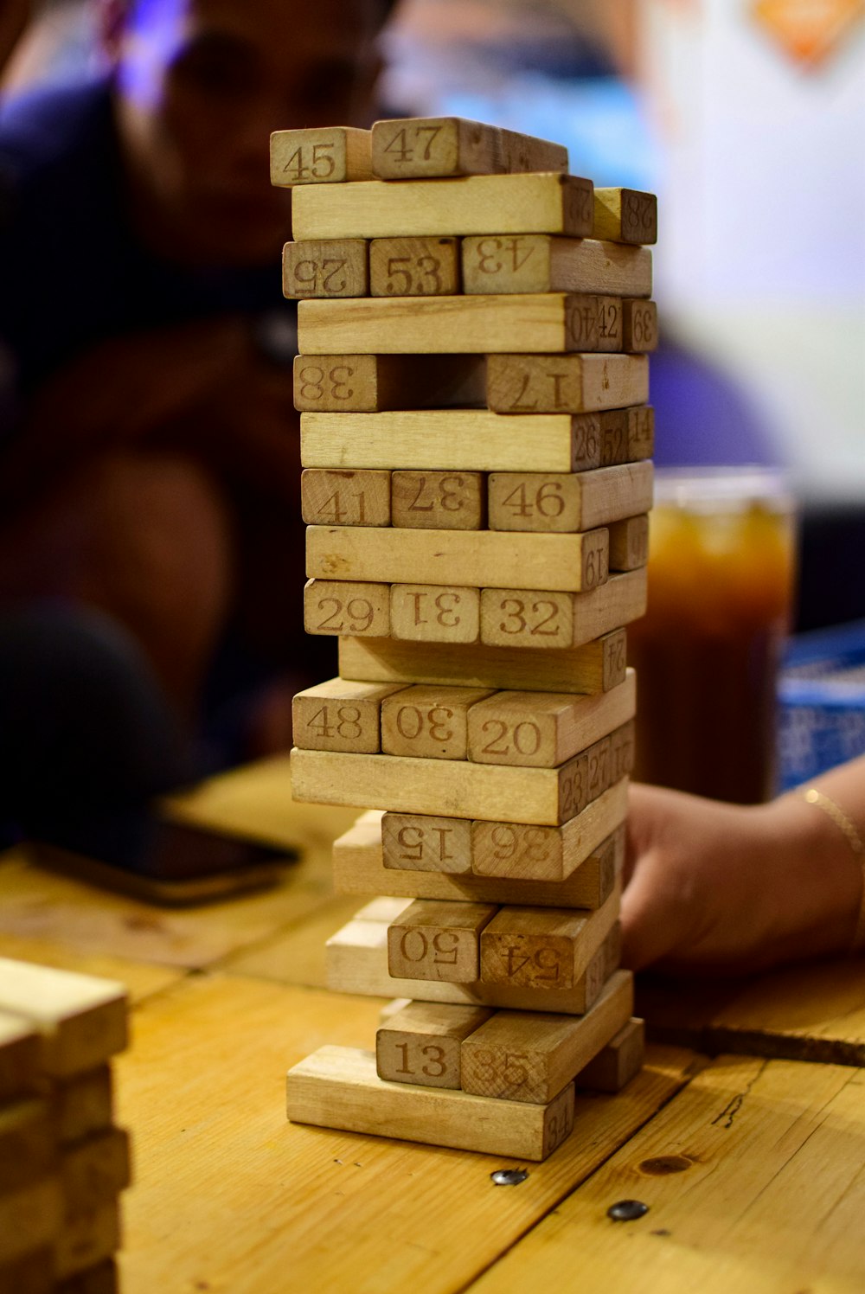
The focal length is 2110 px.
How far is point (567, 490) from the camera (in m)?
0.534
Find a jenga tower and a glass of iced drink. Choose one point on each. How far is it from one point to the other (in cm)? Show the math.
Jenga tower: at (474, 615), depth ≈ 54.4 cm
Glass of iced drink: at (714, 630), depth ≈ 81.8 cm
Gap across the image ≈ 9.8 cm
Depth gap = 81.8 - 54.4 = 27.4 cm
Straight-line distance = √(gap across the image² + depth gap²) = √(9.8² + 27.4²) = 29.1 cm
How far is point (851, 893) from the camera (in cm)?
64.7
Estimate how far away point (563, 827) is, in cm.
54.1
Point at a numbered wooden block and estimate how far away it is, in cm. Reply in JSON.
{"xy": [447, 208], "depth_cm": 53.4}
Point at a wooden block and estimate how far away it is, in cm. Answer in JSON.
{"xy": [451, 323], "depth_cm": 53.8}
